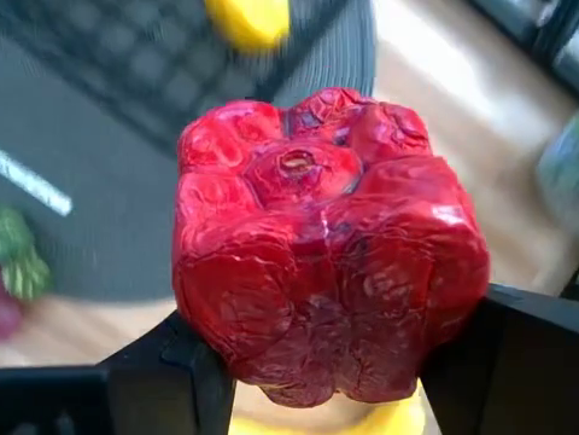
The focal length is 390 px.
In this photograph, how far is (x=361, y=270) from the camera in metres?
0.07

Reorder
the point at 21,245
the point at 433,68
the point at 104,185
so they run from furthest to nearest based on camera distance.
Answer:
the point at 433,68 → the point at 104,185 → the point at 21,245

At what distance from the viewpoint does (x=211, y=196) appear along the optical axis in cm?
7.4

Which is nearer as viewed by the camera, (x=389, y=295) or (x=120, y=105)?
(x=389, y=295)

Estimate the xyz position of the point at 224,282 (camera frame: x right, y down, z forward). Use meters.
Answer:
(-0.011, 0.011, 0.067)

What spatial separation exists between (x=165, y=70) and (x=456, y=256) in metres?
0.27

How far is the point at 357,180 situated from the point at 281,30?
221mm

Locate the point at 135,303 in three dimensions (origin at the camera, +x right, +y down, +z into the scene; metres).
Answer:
(-0.111, 0.062, 0.279)

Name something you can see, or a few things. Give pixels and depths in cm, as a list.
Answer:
- red pepper (328,243): 6.5 cm

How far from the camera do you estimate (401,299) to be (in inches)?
2.74

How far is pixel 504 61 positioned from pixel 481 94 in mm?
36

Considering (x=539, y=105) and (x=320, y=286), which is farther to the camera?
(x=539, y=105)

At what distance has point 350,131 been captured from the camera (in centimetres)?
8.5

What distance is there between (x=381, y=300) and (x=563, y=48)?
1.085 ft

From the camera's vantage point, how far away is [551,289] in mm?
318

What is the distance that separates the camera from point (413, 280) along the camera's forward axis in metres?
0.07

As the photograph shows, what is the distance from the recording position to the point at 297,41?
0.30 m

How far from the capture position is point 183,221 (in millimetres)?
71
